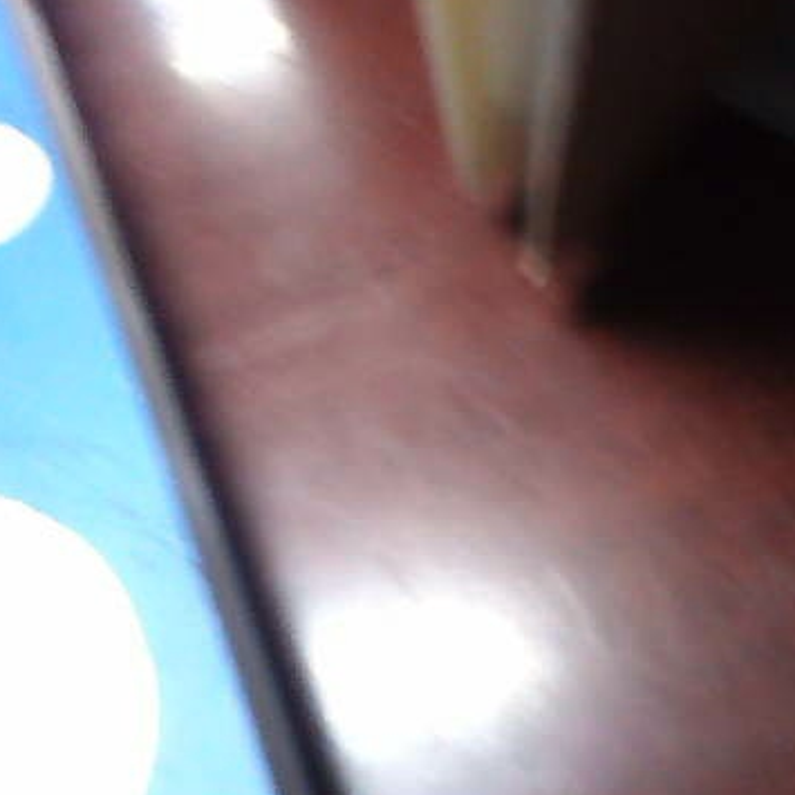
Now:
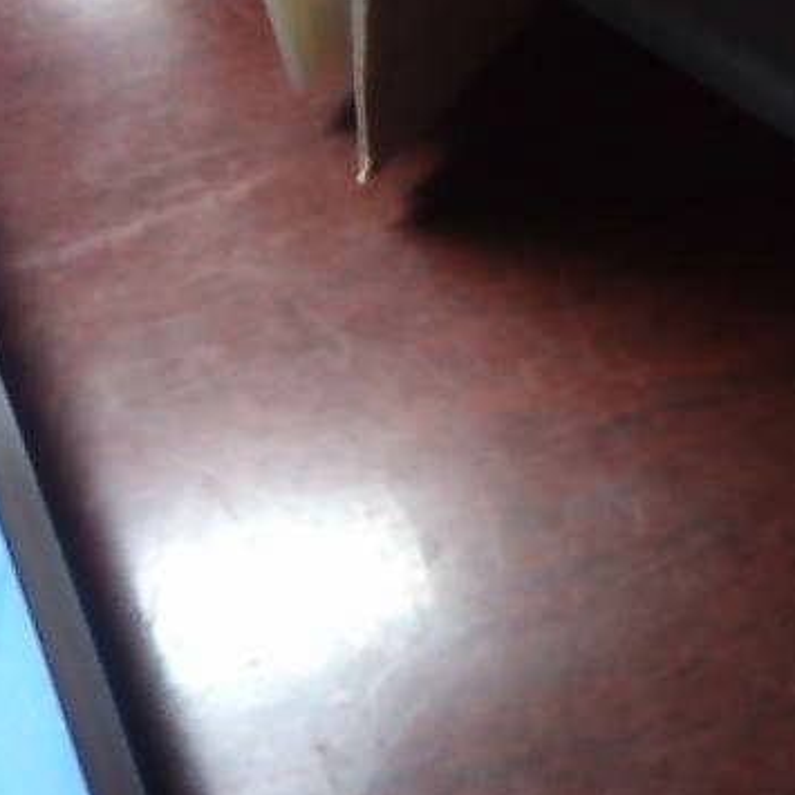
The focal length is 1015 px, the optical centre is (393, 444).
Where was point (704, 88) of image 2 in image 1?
out of view
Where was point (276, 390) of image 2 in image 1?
[447, 475]
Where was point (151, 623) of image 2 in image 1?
[330, 698]
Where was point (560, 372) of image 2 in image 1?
[729, 461]
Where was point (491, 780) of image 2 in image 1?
out of view
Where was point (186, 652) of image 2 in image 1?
[366, 728]
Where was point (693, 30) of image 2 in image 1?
out of view
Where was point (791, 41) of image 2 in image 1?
out of view
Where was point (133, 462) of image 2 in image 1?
[311, 542]
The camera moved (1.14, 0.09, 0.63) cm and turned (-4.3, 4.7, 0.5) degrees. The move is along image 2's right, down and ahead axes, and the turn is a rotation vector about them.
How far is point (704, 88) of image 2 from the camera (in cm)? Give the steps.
Same point in image 1: out of view, so can't triangulate
Depth by eye ~ 13.7 cm
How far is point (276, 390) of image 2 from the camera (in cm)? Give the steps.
Same point in image 1: (447, 475)
Lens distortion: small
Corrected for the turn = (447, 475) rotated by (4.3, -4.7, -0.5) degrees = (364, 399)
Disparity in x = 364 - 276 = 88 px
Pixels from centre = 364 - 393 = -29 px
Depth = (focal length * move right - pixels from centre * move ahead) / disparity = (1015 * 1.14 - (-29) * 0.63) / 88 = (1157.1 - (-18.27)) / 88 = 1175.37 / 88 = 13.4 cm
